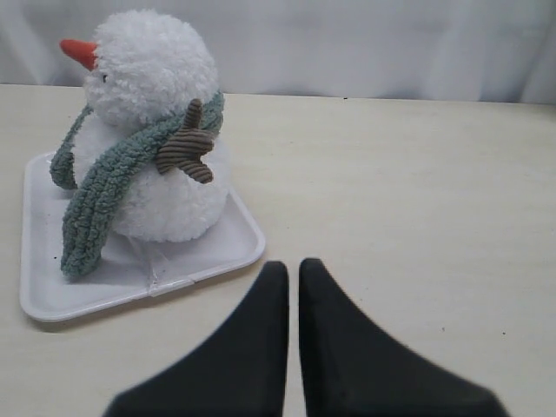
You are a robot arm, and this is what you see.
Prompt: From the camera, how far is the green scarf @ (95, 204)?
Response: Maybe 12.4 in.

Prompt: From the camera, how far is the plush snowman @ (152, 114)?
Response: Maybe 11.9 in.

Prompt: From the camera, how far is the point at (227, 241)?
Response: Maybe 15.9 in.

